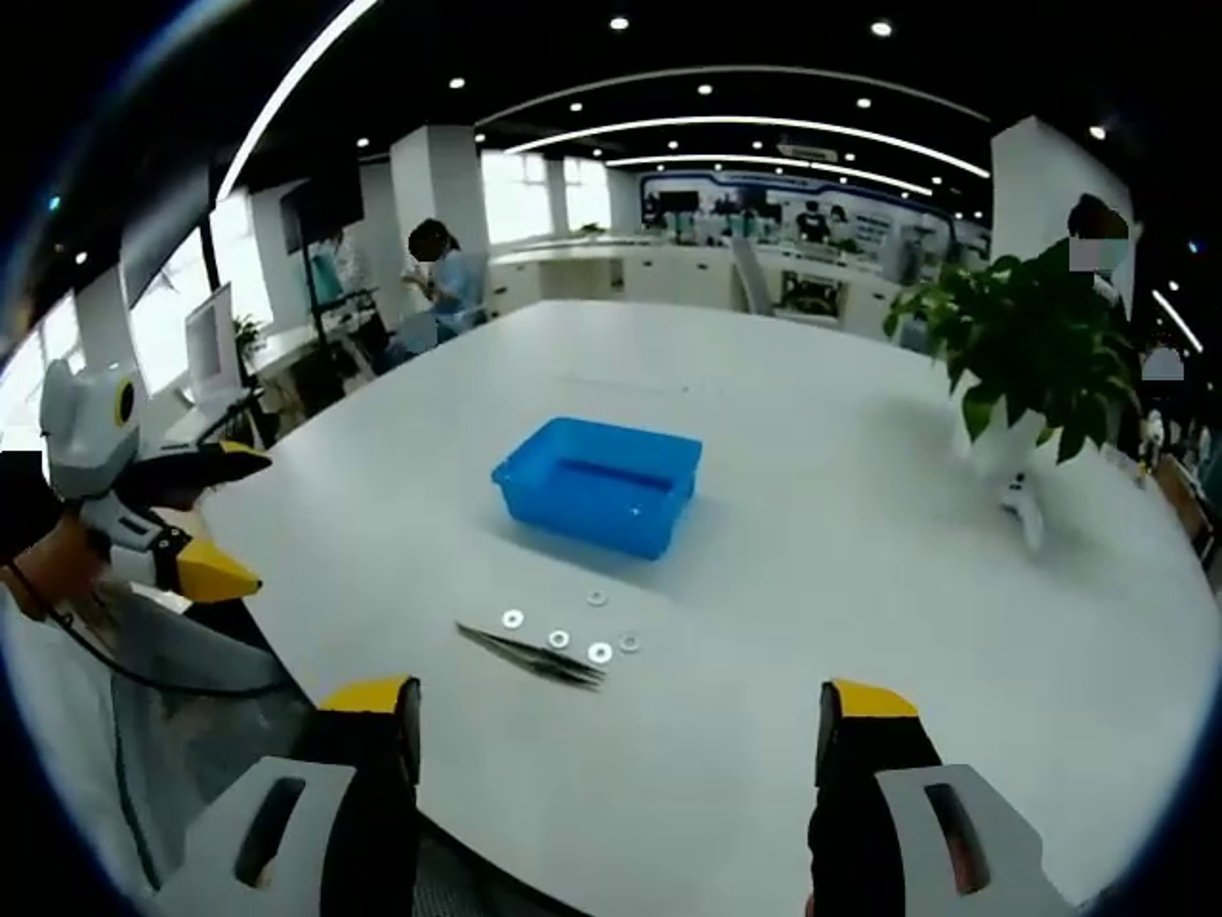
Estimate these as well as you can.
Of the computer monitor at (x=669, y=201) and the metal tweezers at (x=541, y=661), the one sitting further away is the computer monitor.
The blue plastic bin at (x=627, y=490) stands 56 millimetres high.
